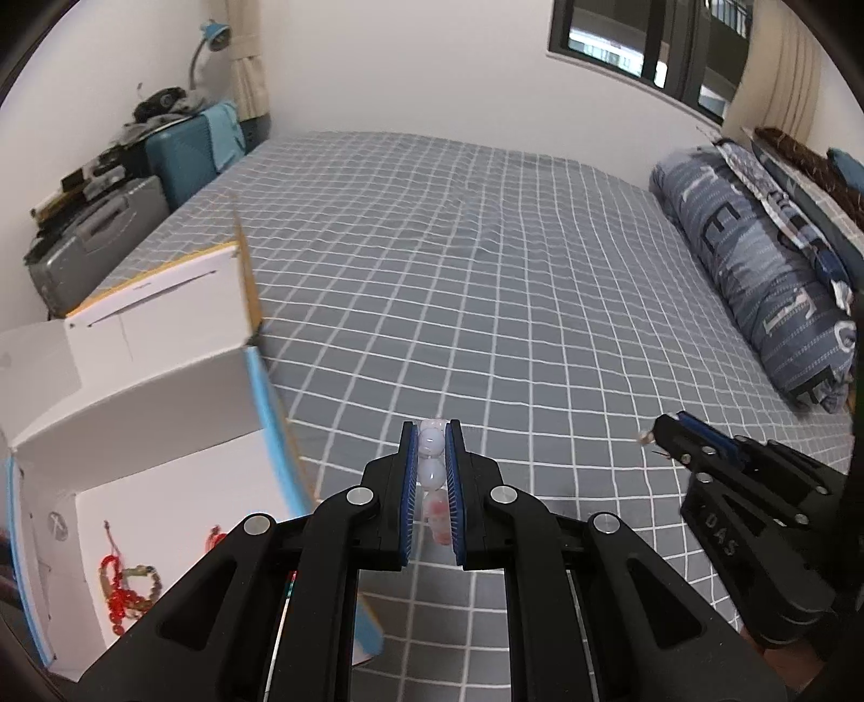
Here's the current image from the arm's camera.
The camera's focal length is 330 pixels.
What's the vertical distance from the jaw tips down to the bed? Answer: The drop is 7.0 inches.
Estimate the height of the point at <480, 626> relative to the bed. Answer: Its height is 0.0 inches.
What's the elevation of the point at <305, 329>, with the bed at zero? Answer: Its height is 0.0 inches.
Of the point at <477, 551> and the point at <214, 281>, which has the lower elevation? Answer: The point at <214, 281> is lower.
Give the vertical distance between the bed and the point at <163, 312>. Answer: It's 1.7 inches up.
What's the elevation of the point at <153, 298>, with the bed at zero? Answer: Its height is 2.5 inches.
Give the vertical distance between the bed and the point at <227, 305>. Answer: It's 0.9 inches up.
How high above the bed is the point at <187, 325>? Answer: It's 0.7 inches up.
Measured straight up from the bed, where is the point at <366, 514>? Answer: It's 8.7 inches up.
